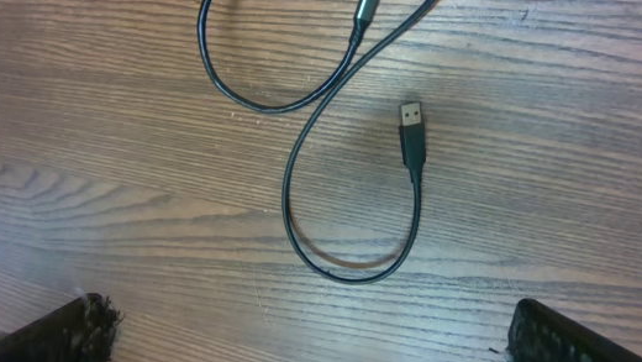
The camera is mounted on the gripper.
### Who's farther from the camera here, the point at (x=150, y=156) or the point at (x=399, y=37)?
The point at (x=150, y=156).

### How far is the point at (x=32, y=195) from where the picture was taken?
36.5 centimetres.

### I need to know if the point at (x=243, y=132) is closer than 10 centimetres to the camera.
No.

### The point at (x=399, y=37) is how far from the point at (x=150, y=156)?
20.8 centimetres.

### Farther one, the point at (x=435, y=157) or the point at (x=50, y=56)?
The point at (x=50, y=56).

